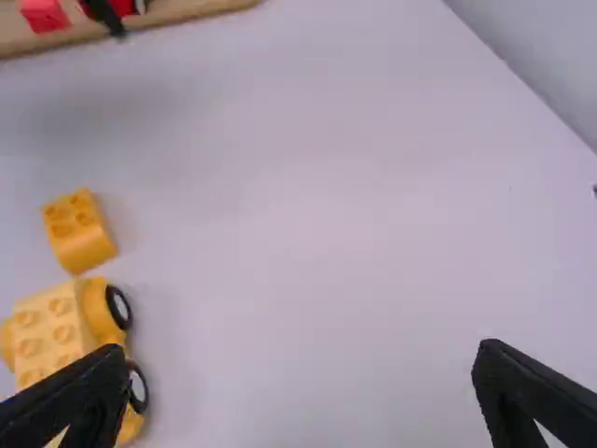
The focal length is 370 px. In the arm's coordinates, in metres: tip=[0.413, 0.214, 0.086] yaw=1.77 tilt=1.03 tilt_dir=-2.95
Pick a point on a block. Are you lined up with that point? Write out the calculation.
Block: pixel (81, 243)
Going straight down, the gripper lands at: (301, 414)
Gap right in the image ~ -0.141 m
Gap up in the image ~ 0.098 m
Image right, in the arm's axes = (cos(yaw), sin(yaw)) = (cos(1.77), sin(1.77)) = (-0.198, 0.980)
Image up, in the arm's axes = (-sin(yaw), cos(yaw)) = (-0.980, -0.198)
Move = gap right * image right + gap up * image up = -0.141 * (-0.198, 0.980) + 0.098 * (-0.980, -0.198) = (-0.068, -0.158) m
Goal = tip + move = (0.413, 0.214) + (-0.068, -0.158) = (0.345, 0.056) m
Distance to move = sqrt((-0.068)**2 + (-0.158)**2) = 0.172 m
Lined up (within 0.02 m)? 0.172 >= 0.02, so no
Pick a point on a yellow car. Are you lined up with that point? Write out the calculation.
Yellow car: pixel (57, 326)
Going straight down, the gripper lands at: (301, 414)
Gap right in the image ~ -0.122 m
Gap up in the image ~ 0.036 m
Image right, in the arm's axes = (cos(yaw), sin(yaw)) = (cos(1.77), sin(1.77)) = (-0.198, 0.980)
Image up, in the arm's axes = (-sin(yaw), cos(yaw)) = (-0.980, -0.198)
Move = gap right * image right + gap up * image up = -0.122 * (-0.198, 0.980) + 0.036 * (-0.980, -0.198) = (-0.011, -0.127) m
Goal = tip + move = (0.413, 0.214) + (-0.011, -0.127) = (0.402, 0.087) m
Distance to move = sqrt((-0.011)**2 + (-0.127)**2) = 0.127 m
Lined up (within 0.02 m)? 0.127 >= 0.02, so no
